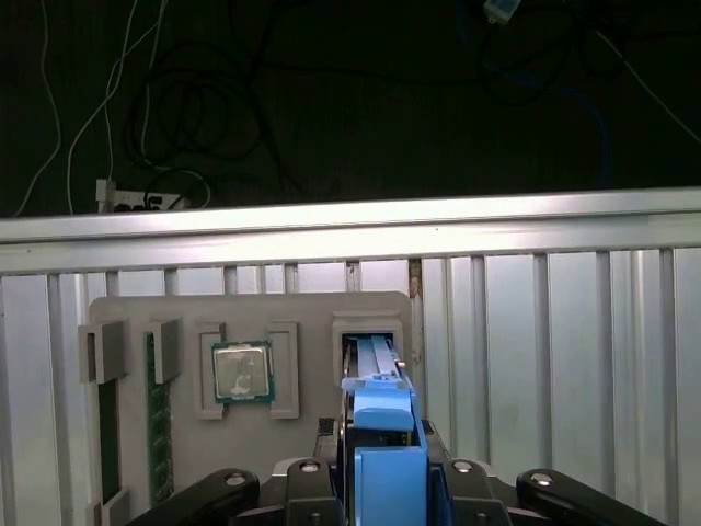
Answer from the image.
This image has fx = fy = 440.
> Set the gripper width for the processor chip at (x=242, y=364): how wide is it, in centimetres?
3.4
